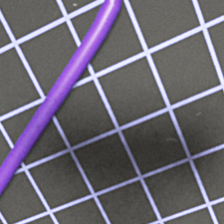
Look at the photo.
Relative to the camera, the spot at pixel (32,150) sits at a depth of 12.9 cm.
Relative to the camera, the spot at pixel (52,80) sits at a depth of 12.2 cm.
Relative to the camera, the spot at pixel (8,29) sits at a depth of 12.3 cm.
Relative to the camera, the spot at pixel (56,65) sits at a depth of 12.1 cm.
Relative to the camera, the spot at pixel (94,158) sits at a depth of 12.3 cm.
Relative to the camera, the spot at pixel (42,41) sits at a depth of 12.1 cm.
